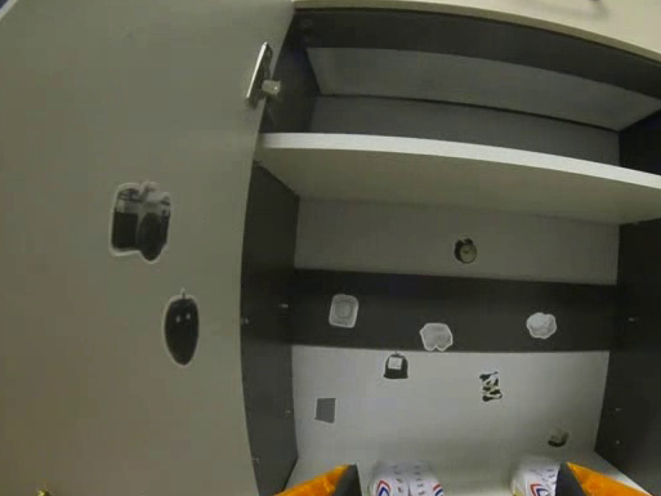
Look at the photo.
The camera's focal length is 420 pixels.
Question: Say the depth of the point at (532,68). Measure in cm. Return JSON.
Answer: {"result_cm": 40.4}

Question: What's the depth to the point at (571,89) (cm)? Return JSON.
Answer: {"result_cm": 43.0}

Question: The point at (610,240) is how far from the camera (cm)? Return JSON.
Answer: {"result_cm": 51.4}

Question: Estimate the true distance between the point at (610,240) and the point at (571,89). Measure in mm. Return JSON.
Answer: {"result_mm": 269}

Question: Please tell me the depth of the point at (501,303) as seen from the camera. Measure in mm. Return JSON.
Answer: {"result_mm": 537}

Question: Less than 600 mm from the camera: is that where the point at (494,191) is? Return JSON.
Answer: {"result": true}

